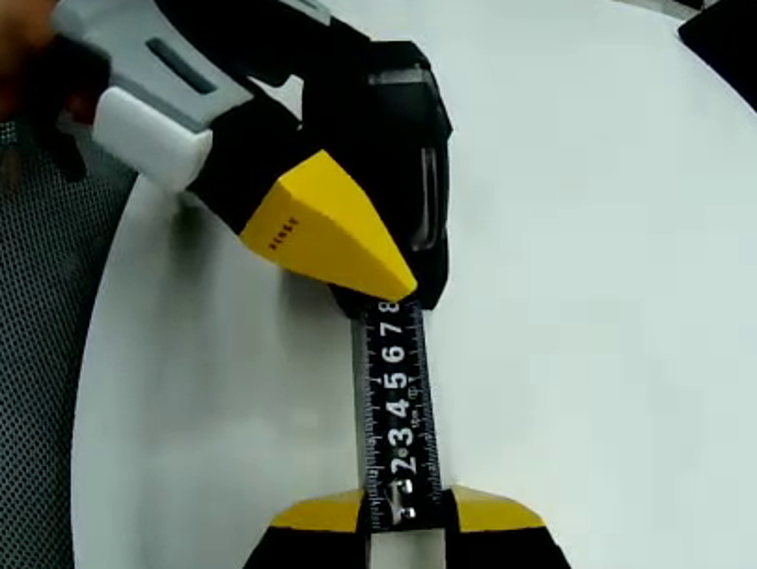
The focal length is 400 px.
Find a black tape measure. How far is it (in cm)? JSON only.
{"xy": [403, 482], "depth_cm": 11.5}
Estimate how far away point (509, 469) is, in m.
0.13
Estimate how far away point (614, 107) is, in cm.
22.6
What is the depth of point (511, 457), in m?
0.13
